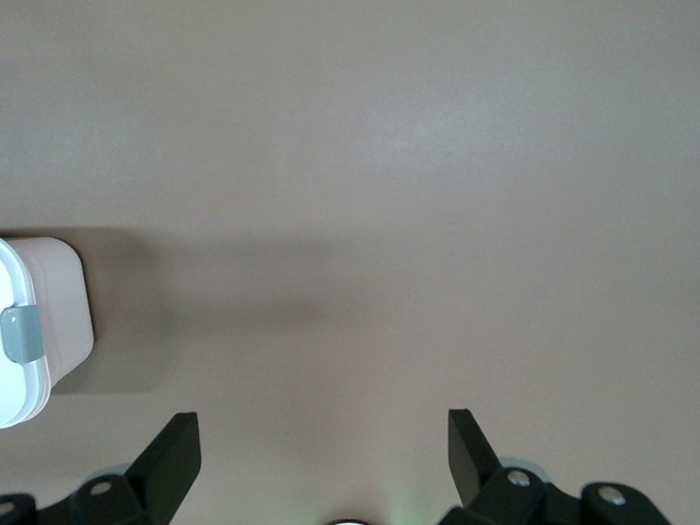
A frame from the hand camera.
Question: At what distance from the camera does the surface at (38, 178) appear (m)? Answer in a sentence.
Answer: Seen from the camera, the surface at (38, 178) lies at a depth of 0.600 meters.

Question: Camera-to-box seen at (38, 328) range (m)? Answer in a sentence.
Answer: The camera is separated from the box seen at (38, 328) by 0.495 meters.

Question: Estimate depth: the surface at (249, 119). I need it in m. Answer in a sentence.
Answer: The distance from the camera to the surface at (249, 119) is 0.575 meters.

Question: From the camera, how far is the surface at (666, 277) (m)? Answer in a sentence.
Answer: The camera's distance to the surface at (666, 277) comes out to 0.599 meters.

